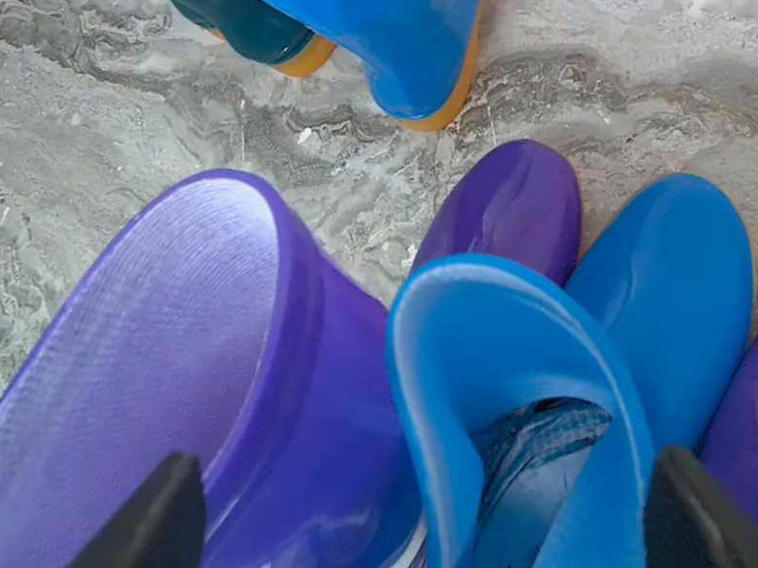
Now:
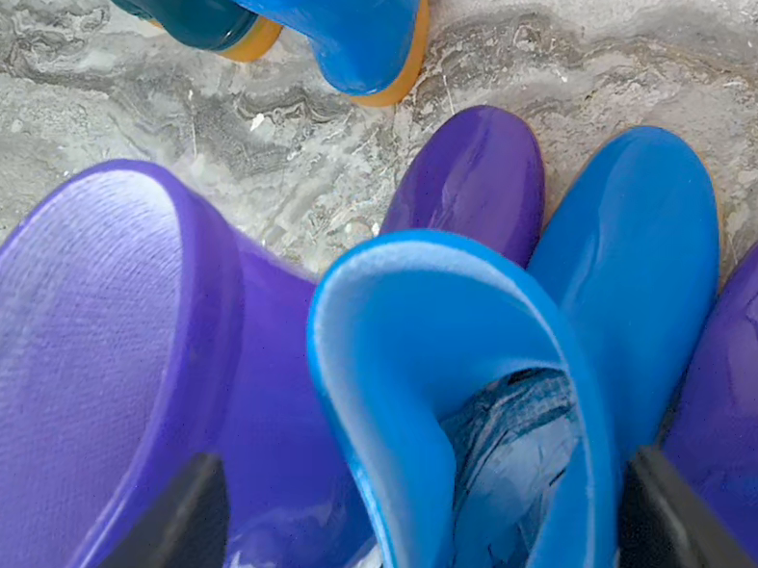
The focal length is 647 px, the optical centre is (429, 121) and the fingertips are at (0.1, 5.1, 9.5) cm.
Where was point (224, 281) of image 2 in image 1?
[310, 288]
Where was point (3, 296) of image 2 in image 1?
[111, 282]
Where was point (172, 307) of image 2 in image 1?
[249, 307]
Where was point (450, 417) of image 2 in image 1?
[479, 436]
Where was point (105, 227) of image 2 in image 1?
[200, 227]
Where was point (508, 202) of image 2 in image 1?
[545, 236]
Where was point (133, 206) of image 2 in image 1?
[227, 210]
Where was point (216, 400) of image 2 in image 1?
[293, 398]
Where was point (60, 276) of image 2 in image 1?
[157, 268]
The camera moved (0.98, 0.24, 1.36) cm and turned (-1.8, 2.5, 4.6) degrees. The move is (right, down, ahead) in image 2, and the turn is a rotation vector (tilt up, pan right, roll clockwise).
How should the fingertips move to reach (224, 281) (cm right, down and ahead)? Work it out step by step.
Match in image 1: (310, 288)
Lens distortion: small
Without the rotation = (310, 288) rotated by (1.8, -2.5, -4.6) degrees = (295, 278)
Disparity in x = 295 − 224 = 71 px
Pixels from centre = 295 − 429 = -134 px
Depth = (focal length × move right − pixels from centre × move ahead) ÷ disparity = (647 × 0.98 − (-134) × 1.36) ÷ 71 = (634.06 − (-182.24)) ÷ 71 = 816.3 ÷ 71 = 11.5 cm
Right of the camera ≈ -3.6 cm
Down from the camera ≈ 2.7 cm
Offset = (right, down, depth) − fingertips = (-3.6, 2.7, 11.5) − (0.1, 5.1, 9.5) = (-3.7, -2.4, 2.0) cm
Between the fingers? no
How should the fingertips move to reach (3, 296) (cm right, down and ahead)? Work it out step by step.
Match in image 1: (111, 282)
Lens distortion: small
Without the rotation = (111, 282) rotated by (1.8, -2.5, -4.6) degrees = (91, 290)
Disparity in x = 91 − 3 = 88 px
Pixels from centre = 91 − 429 = -338 px
Depth = (focal length × move right − pixels from centre × move ahead) ÷ disparity = (647 × 0.98 − (-338) × 1.36) ÷ 88 = (634.06 − (-459.68)) ÷ 88 = 1093.74 ÷ 88 = 12.4 cm
Right of the camera ≈ -8.1 cm
Down from the camera ≈ 3.1 cm
Offset = (right, down, depth) − fingertips = (-8.1, 3.1, 12.4) − (0.1, 5.1, 9.5) = (-8.2, -2.0, 2.9) cm
Between the fingers? no
